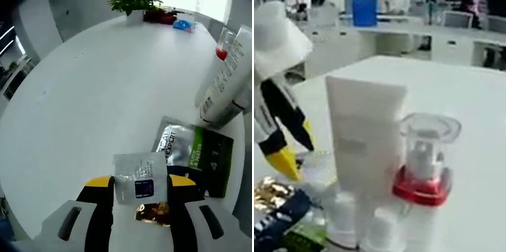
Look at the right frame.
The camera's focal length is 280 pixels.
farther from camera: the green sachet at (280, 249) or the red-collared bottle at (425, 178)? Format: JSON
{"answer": "green sachet"}
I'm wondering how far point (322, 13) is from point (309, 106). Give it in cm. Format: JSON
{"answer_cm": 262.2}
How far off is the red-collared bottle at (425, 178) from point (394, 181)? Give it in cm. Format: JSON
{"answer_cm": 2.3}
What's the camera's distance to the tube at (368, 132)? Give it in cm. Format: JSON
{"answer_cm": 18.6}
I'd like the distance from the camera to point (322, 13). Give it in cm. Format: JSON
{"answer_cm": 292.1}
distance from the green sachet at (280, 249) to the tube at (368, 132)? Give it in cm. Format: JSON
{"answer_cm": 17.5}
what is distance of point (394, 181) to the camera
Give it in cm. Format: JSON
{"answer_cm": 18.4}
